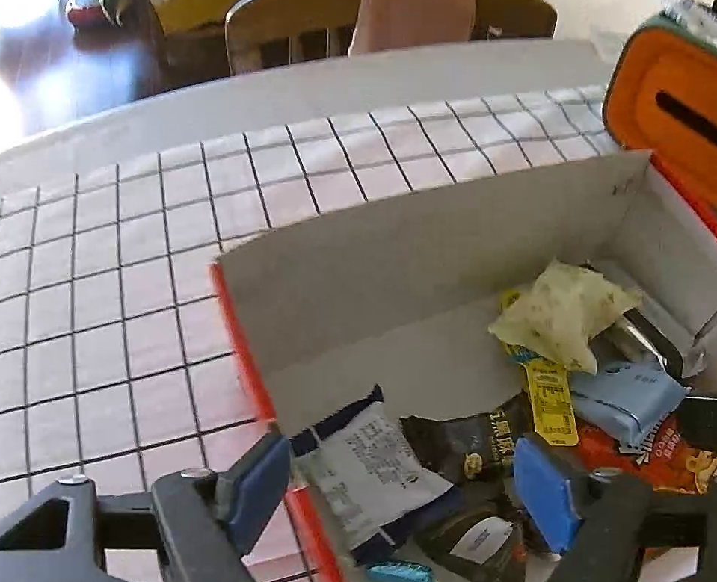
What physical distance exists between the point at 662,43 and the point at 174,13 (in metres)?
1.649

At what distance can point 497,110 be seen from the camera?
0.495 metres

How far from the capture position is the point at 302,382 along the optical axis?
317 mm

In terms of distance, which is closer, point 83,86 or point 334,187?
point 334,187

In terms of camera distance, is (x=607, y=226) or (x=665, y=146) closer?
(x=607, y=226)

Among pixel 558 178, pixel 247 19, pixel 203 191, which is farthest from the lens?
pixel 247 19

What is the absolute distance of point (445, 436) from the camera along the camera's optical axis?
277mm

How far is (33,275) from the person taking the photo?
36.1 centimetres

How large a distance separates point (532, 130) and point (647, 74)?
121 millimetres

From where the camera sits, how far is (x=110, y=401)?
30.8 cm

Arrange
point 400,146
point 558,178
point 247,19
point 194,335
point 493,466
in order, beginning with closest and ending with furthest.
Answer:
point 493,466 → point 558,178 → point 194,335 → point 400,146 → point 247,19

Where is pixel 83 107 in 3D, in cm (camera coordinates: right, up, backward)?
(-101.7, 67.6, -180.2)

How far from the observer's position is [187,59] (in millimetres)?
1759

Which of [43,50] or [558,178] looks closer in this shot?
[558,178]

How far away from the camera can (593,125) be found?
1.607 ft

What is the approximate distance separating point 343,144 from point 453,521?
1.026ft

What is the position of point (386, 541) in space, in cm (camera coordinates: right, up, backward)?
(1.2, -12.1, -25.2)

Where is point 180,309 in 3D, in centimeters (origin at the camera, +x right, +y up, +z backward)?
(-11.5, -1.1, -34.9)

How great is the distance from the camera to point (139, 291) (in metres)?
0.357

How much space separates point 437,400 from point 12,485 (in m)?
0.259

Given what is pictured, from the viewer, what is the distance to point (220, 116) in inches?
18.57

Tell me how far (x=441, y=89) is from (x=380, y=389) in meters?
0.338

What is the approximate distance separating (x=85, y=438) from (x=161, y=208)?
0.601ft
